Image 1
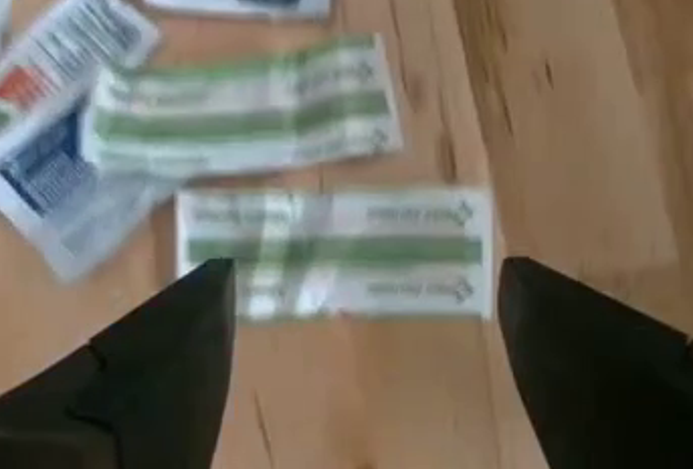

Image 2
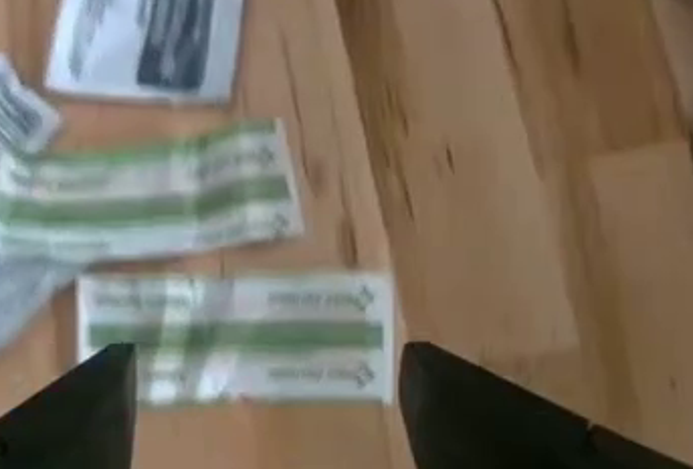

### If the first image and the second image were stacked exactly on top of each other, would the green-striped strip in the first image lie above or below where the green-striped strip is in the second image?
above

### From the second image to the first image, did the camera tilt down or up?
down

